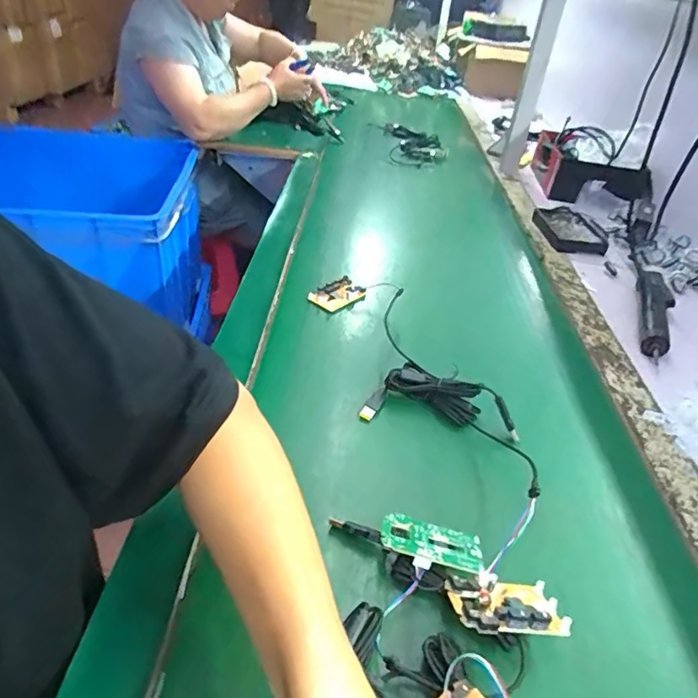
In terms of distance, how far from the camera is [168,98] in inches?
51.85

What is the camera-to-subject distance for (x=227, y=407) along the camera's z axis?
1.137 ft

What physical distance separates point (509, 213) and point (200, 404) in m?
0.954

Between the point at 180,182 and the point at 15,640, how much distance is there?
988 mm

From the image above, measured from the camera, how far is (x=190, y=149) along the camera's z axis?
4.300 feet

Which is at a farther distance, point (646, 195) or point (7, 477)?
point (646, 195)

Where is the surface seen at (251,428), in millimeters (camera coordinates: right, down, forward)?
(-65, 53, 346)

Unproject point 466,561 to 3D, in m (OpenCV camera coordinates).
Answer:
(0.089, 0.160, 0.389)

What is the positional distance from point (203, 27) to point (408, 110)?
3.191 ft

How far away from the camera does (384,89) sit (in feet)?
6.997

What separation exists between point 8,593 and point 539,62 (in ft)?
4.749

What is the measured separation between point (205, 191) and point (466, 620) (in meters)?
1.455

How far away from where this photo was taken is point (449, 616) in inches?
14.70

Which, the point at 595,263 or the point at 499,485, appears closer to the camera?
the point at 499,485

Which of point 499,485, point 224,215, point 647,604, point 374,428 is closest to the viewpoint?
point 647,604

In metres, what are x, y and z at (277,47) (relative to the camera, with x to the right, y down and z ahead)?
(-0.227, -0.959, 1.644)

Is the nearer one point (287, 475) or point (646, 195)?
point (287, 475)

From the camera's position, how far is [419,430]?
2.558 ft

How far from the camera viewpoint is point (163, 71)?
50.43 inches

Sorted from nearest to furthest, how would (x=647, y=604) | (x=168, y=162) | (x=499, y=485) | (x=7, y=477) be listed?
1. (x=7, y=477)
2. (x=647, y=604)
3. (x=499, y=485)
4. (x=168, y=162)

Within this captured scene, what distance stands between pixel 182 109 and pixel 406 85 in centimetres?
119.4

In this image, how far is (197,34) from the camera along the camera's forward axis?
4.439 ft

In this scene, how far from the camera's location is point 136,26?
128.6 cm
